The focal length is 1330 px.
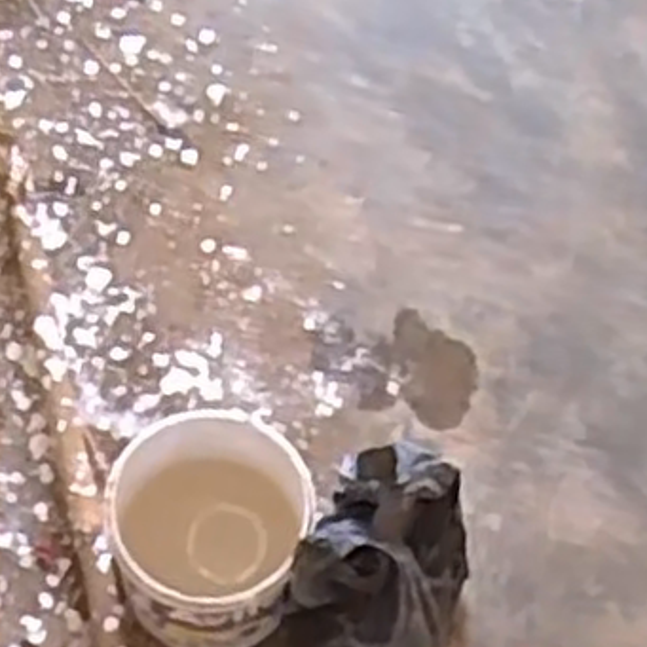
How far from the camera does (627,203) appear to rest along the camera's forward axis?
153.6 centimetres

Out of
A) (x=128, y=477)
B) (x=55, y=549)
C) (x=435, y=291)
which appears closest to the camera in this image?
(x=128, y=477)

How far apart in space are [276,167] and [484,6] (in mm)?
342

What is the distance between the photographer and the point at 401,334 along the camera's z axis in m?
1.433

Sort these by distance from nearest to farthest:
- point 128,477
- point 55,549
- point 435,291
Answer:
point 128,477
point 55,549
point 435,291

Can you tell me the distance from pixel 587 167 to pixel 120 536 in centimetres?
70.5

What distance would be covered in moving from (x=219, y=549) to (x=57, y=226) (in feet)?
1.440

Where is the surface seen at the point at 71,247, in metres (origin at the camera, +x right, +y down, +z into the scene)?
(-0.278, -0.084, 1.451)

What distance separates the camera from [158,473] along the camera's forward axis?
120.0cm

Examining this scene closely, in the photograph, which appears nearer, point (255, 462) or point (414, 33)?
point (255, 462)

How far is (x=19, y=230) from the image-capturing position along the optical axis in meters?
1.422

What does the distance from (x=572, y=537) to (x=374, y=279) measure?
34.7 cm

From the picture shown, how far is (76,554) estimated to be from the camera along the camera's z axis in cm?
129.2

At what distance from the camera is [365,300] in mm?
1462

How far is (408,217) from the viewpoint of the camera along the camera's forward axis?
150.8cm

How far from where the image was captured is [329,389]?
1.407 m

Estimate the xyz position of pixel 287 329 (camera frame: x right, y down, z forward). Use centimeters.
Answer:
(-3.9, 0.6, 143.9)

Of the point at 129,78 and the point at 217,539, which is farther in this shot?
the point at 129,78

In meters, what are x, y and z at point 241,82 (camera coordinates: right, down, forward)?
(-0.096, -0.282, 1.560)

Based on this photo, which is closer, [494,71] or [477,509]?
[477,509]

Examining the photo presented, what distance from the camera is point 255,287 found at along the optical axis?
1.453 meters

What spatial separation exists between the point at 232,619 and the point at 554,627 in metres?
0.338

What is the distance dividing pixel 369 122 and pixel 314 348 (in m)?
0.290
